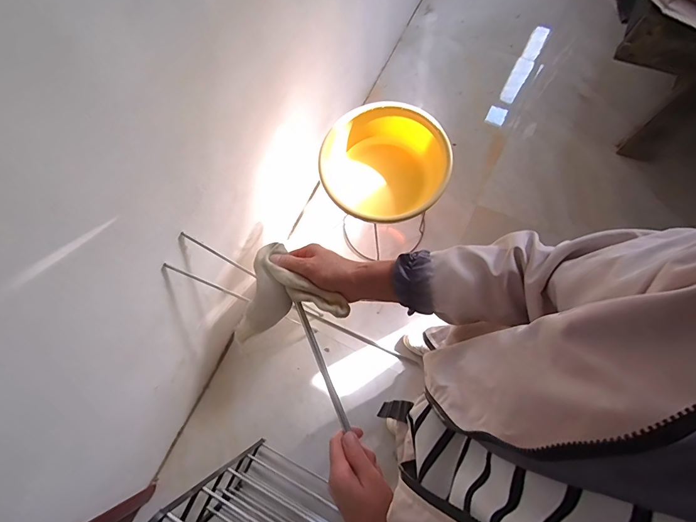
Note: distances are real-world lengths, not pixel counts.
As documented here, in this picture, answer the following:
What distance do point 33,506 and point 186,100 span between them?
105.6cm

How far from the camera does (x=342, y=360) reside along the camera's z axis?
1.422 meters

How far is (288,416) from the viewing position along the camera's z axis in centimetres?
141.2

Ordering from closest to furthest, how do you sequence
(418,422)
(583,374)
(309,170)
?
(583,374) < (418,422) < (309,170)

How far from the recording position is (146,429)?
3.696 feet

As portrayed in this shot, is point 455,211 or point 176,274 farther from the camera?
point 455,211

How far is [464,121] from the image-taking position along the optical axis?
1.650 m

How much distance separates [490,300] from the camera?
400 millimetres

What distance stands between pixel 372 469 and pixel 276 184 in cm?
122.7

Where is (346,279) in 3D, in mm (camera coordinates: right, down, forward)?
(-3, 23, 461)

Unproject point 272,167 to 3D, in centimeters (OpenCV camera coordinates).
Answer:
(-30.4, -37.3, 141.6)

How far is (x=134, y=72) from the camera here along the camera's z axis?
720 mm

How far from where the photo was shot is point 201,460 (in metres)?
1.334

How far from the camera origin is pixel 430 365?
1.418 ft

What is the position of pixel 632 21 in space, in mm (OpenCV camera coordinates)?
(1025, -865, 1306)

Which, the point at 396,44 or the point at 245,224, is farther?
the point at 396,44

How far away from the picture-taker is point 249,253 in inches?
49.53

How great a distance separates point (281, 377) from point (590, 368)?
134.2 cm

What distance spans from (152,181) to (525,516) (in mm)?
884

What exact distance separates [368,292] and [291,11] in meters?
0.860

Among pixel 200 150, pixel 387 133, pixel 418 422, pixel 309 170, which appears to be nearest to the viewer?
pixel 418 422

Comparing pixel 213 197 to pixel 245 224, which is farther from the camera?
pixel 245 224

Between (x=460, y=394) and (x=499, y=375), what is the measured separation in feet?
0.218
